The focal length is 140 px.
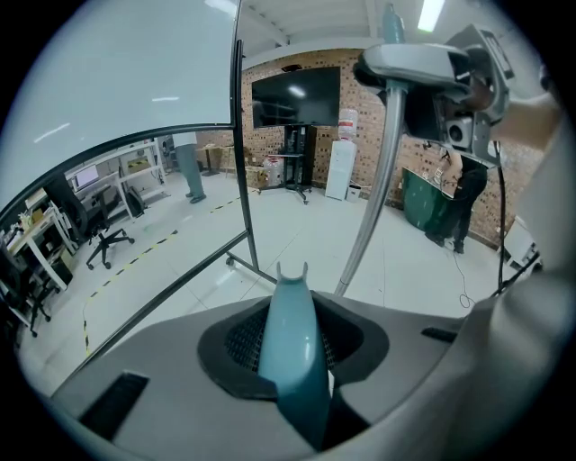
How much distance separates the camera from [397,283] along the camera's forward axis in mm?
795

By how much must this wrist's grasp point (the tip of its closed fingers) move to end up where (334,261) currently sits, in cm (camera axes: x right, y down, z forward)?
(32.8, 20.5, 86.8)

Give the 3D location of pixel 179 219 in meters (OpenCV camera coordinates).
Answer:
(-1.330, -0.099, 1.372)

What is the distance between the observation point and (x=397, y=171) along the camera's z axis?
1.655 m

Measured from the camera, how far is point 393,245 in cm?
114.2

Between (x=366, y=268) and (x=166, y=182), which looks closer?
(x=366, y=268)

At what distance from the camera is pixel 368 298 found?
0.721 meters

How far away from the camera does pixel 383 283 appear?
80.5 cm

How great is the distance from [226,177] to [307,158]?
1.966m

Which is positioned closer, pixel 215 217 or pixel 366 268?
pixel 366 268

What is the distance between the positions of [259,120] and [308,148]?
0.819 meters

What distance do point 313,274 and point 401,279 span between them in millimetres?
693

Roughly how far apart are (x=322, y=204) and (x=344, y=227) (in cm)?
55.0

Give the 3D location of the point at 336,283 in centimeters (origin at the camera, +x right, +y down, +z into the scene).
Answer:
(30.3, 36.5, 82.3)

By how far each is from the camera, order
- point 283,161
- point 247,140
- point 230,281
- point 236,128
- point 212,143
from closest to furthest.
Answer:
point 236,128, point 230,281, point 283,161, point 247,140, point 212,143

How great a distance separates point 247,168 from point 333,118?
165.7 cm

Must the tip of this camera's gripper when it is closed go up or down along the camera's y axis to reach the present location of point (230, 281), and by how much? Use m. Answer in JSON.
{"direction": "down", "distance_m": 0.295}

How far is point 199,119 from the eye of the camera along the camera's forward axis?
264 millimetres

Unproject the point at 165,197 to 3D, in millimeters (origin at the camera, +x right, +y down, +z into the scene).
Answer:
(-2301, -551, 1952)

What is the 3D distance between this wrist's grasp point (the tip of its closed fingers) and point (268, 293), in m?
0.744

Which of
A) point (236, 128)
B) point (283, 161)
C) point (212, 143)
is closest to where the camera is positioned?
point (236, 128)

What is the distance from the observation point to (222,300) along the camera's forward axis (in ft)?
2.261

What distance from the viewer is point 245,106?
218.9cm

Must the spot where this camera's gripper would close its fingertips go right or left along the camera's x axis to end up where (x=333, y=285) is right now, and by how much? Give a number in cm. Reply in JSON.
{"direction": "right", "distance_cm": 27.2}

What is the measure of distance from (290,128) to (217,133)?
244.1 centimetres

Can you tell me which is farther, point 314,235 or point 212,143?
point 212,143

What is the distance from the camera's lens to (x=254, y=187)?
2257mm
